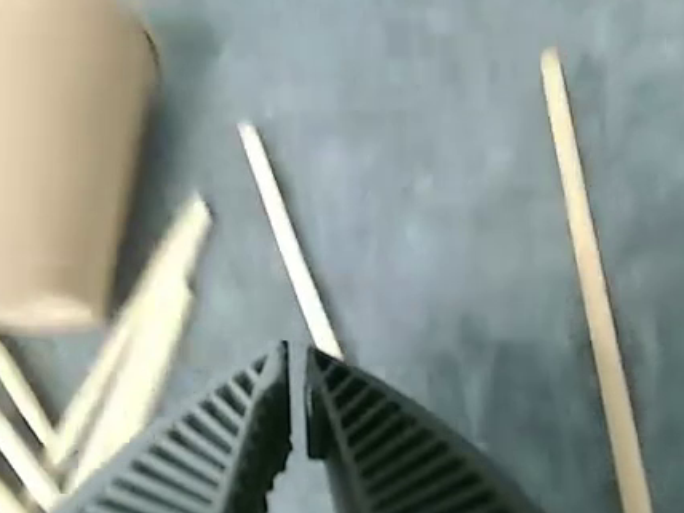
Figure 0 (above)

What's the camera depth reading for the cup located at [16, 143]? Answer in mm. 178 mm
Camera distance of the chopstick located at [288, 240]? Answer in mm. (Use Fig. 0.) 199 mm
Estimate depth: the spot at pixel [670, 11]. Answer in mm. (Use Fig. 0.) 190 mm
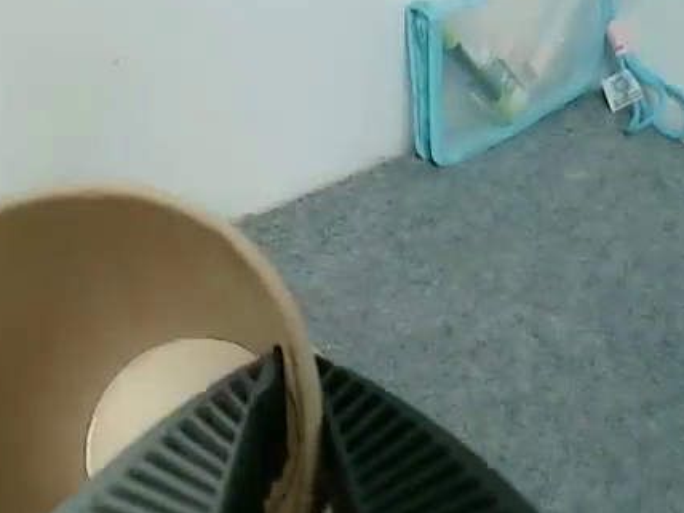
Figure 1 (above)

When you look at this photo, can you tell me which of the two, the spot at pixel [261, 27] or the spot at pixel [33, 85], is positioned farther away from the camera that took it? the spot at pixel [261, 27]
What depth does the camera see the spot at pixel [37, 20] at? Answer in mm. 344 mm
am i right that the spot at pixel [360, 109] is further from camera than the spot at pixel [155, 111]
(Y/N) Y
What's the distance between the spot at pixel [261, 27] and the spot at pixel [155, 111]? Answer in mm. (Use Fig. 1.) 78 mm
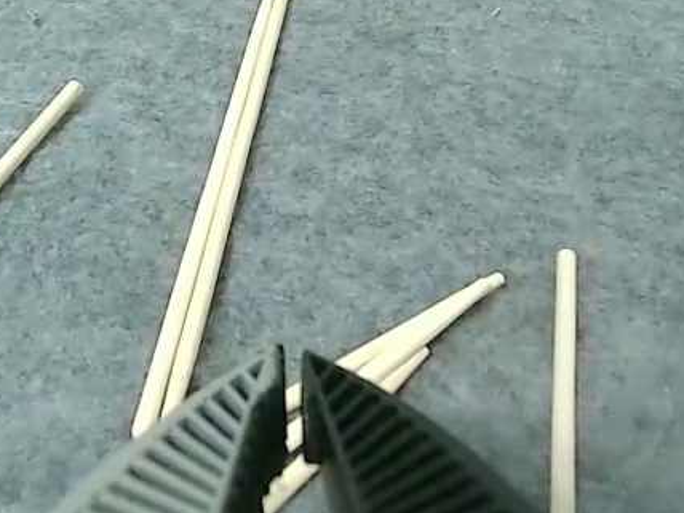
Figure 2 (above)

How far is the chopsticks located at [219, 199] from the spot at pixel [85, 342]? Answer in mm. 62 mm
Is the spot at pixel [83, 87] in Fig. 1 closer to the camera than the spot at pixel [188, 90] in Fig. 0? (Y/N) N
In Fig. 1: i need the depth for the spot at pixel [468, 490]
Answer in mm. 93 mm
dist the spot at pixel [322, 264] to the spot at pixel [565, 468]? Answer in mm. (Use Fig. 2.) 90 mm
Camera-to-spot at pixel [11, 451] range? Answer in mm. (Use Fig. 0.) 199 mm
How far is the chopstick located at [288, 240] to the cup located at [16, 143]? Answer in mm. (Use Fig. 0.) 72 mm
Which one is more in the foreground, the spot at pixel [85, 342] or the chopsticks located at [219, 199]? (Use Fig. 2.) the spot at pixel [85, 342]
